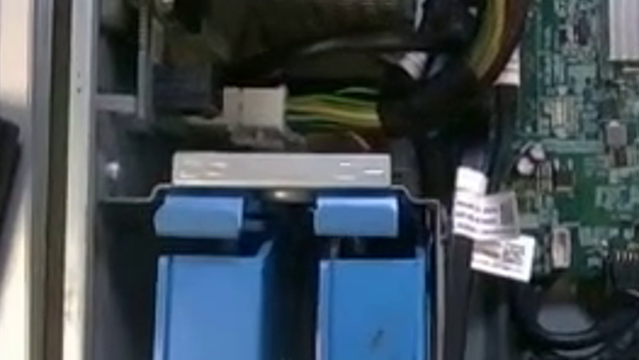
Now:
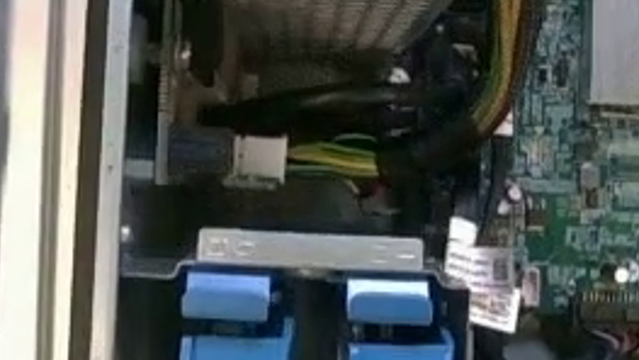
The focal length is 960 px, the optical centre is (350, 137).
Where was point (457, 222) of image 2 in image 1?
[465, 172]
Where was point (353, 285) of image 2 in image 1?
[322, 201]
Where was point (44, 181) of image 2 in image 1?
hidden
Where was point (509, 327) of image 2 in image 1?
[522, 275]
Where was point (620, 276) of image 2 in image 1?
out of view
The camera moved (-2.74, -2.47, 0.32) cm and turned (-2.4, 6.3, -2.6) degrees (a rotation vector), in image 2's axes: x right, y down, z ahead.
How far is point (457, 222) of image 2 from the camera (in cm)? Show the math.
In image 1: (465, 172)
Lens distortion: small
Without the rotation = (465, 172) rotated by (2.4, -6.3, 2.6) degrees = (358, 134)
Disparity in x = 358 - 457 = -99 px
Pixels from centre = 358 - 350 = 8 px
Depth = (focal length * move right - pixels from centre * move ahead) / disparity = (960 * (-2.74) - 8 * 0.32) / (-99) = (-2630.4 - 2.56) / (-99) = -2632.96 / (-99) = 26.6 cm
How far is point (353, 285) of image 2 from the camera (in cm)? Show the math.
In image 1: (322, 201)
Lens distortion: small
Without the rotation = (322, 201) rotated by (2.4, -6.3, 2.6) degrees = (214, 157)
Disparity in x = 214 - 353 = -139 px
Pixels from centre = 214 - 350 = -136 px
Depth = (focal length * move right - pixels from centre * move ahead) / disparity = (960 * (-2.74) - (-136) * 0.32) / (-139) = (-2630.4 - (-43.52)) / (-139) = -2586.88 / (-139) = 18.6 cm
